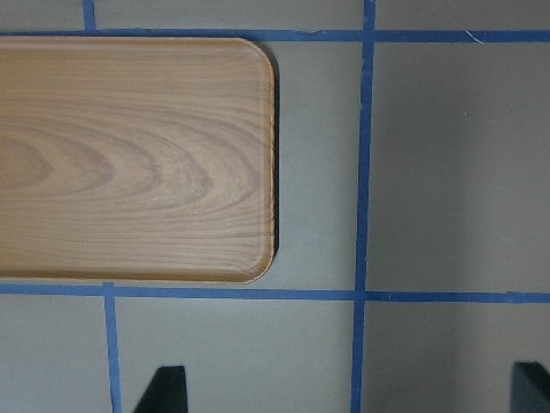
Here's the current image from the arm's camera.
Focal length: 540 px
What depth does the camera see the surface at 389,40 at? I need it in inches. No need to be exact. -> 18
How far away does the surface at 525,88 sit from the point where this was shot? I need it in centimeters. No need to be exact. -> 45
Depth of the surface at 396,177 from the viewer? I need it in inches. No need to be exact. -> 19
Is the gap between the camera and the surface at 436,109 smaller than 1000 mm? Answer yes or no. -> Yes.
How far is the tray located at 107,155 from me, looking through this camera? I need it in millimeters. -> 495
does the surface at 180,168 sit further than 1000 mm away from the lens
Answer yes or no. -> No.
